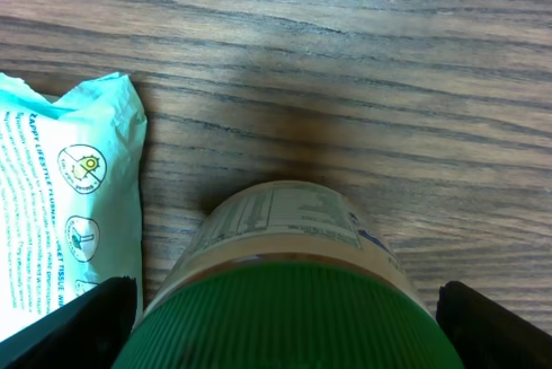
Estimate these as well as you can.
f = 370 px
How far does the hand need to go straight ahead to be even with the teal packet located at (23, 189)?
~1.4cm
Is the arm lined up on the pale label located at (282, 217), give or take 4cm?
Yes
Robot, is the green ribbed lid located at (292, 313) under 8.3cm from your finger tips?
Yes
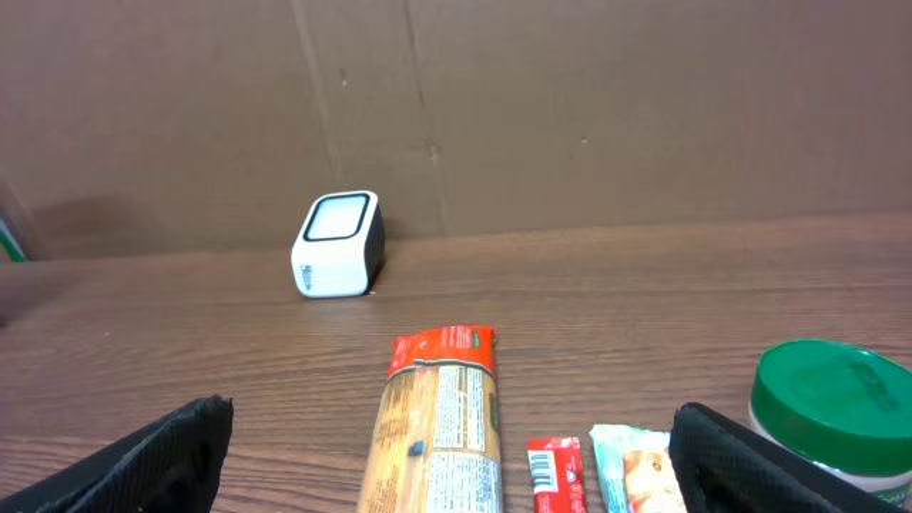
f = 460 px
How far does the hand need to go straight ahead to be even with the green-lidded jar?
~9.0cm
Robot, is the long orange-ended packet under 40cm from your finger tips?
Yes
